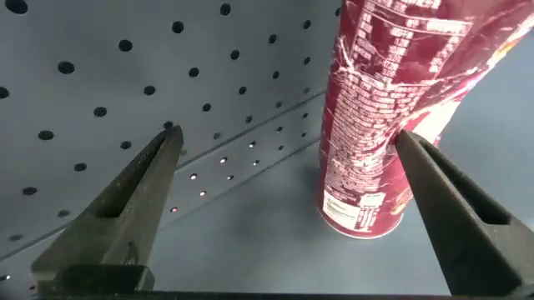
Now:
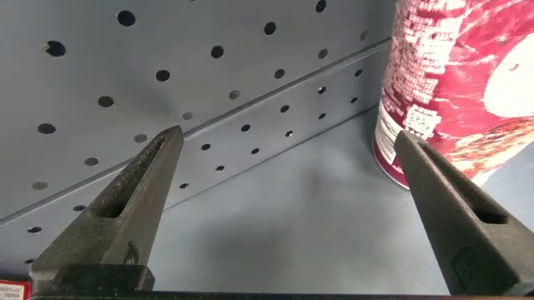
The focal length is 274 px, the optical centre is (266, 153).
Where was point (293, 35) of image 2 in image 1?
[258, 94]
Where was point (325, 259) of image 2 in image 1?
[290, 256]
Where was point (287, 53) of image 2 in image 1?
[254, 105]
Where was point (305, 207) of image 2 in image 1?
[272, 219]
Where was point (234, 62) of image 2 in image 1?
[217, 113]
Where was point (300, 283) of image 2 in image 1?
[273, 276]
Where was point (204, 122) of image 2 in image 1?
[193, 157]
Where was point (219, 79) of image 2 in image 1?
[206, 125]
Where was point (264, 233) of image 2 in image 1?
[242, 241]
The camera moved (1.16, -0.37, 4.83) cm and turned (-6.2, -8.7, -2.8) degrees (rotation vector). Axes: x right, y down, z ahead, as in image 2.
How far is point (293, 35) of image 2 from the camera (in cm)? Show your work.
In image 1: (258, 94)
Lens distortion: small
Corrected for the turn = (258, 94) rotated by (6.2, 8.7, 2.8) degrees = (304, 62)
Shift in y = 62 - 35 = 27 px
Pixels from centre = 62 - 153 = -91 px
Depth = (focal length * move down - pixels from centre * move ahead) / shift = (274 * (-0.37) - (-91) * 4.83) / 27 = (-101.38 - (-439.53)) / 27 = 338.15 / 27 = 12.5 cm
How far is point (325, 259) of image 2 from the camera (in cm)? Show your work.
In image 1: (290, 256)
Lens distortion: small
Corrected for the turn = (290, 256) rotated by (6.2, 8.7, 2.8) degrees = (327, 227)
Shift in y = 227 - 259 = -32 px
Pixels from centre = 227 - 153 = 74 px
Depth = (focal length * move down - pixels from centre * move ahead) / shift = (274 * (-0.37) - 74 * 4.83) / (-32) = (-101.38 - 357.42) / (-32) = -458.8 / (-32) = 14.3 cm
